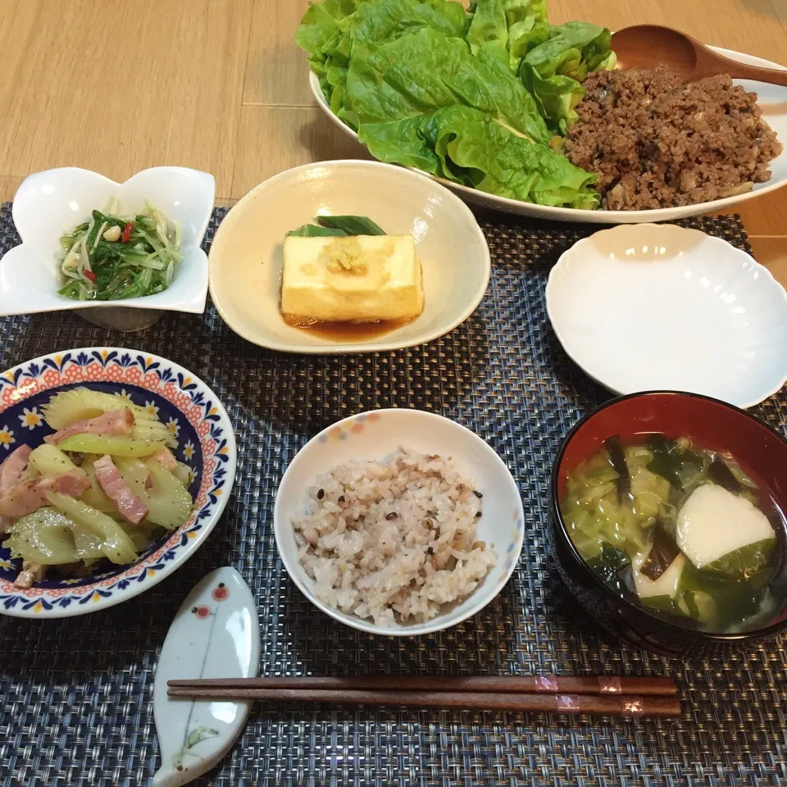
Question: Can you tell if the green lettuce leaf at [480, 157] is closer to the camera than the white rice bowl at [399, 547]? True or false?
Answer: false

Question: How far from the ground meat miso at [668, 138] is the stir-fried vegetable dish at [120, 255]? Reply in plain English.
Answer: Looks like 32.4 cm.

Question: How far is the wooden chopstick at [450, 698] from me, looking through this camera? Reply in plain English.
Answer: Looks like 36.0 cm.

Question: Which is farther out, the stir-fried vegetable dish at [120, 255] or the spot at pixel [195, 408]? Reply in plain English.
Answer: The stir-fried vegetable dish at [120, 255] sits farther back.

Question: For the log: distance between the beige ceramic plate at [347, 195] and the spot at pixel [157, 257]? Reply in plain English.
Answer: It's about 11.8 cm.

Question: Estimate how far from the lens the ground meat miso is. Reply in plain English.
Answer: 50.0 cm.

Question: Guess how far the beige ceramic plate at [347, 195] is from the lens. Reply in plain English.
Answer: About 49.7 cm from the camera.

